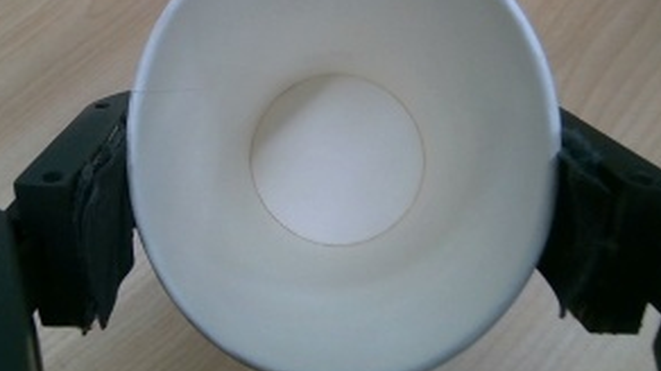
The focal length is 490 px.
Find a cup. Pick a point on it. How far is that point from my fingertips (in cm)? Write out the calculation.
Where the fingertips would meet: at (310, 123), depth ≈ 11.2 cm
Cup: at (342, 150), depth ≈ 12.8 cm
Forward = object depth - fingertip depth = 12.8 - 11.2 = 1.6 cm
Right of the fingertips ≈ 1.0 cm
Down from the fingertips ≈ 0.7 cm
Straight-line distance = sqrt(forward^2 + right^2 + down^2) = sqrt(1.6^2 + 1.0^2 + 0.7^2) = 2.0 cm
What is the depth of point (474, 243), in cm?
8.9
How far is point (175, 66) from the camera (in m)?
0.091
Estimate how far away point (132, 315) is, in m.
0.174
